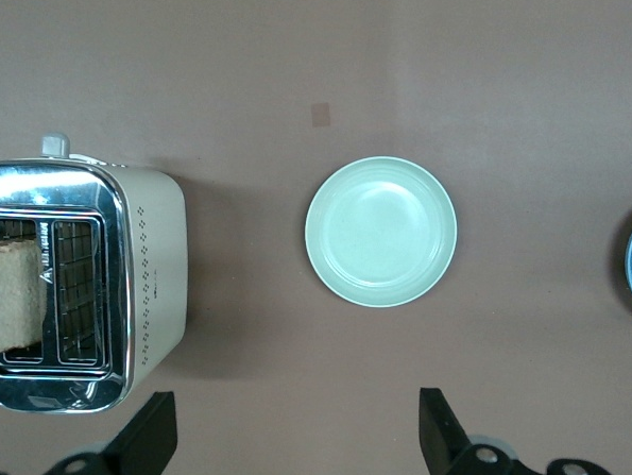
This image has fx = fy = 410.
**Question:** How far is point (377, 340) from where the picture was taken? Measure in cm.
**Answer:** 57.8 cm.

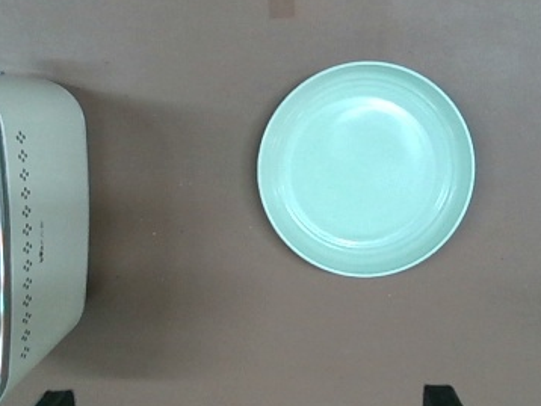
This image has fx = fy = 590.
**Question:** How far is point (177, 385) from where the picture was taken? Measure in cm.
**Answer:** 59.5 cm.

